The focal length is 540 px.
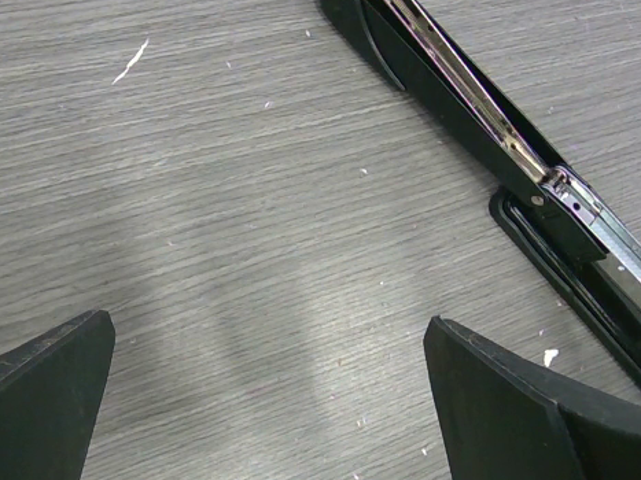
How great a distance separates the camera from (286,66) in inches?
9.91

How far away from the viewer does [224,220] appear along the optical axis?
229 millimetres

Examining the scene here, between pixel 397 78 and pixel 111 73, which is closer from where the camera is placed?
pixel 111 73

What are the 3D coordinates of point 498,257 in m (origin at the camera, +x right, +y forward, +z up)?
(0.087, 0.273, -0.009)

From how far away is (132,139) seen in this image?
222 millimetres

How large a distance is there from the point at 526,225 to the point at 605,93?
4.14 inches

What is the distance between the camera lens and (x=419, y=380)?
0.809 ft

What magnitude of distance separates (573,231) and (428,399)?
0.10m

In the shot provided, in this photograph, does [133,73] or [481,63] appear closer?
[133,73]

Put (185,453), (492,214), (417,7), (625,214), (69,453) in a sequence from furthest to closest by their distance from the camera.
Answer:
(625,214), (492,214), (417,7), (185,453), (69,453)

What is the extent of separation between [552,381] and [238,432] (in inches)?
5.88

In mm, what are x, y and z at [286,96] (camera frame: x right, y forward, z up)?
(-16, 249, 66)

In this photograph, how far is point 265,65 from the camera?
0.25 m

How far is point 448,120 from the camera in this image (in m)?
0.26

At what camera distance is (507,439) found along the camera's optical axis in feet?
0.33

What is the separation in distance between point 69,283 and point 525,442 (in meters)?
0.17

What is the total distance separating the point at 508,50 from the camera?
0.30 metres

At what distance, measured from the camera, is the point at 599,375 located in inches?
11.09

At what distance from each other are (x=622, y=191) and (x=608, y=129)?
1.38 inches

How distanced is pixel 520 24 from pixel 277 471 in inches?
10.26

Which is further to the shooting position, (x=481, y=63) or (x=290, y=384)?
(x=481, y=63)

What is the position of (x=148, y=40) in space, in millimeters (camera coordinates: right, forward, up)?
(-75, 231, 87)

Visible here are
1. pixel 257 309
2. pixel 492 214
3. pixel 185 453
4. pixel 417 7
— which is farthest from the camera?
pixel 492 214
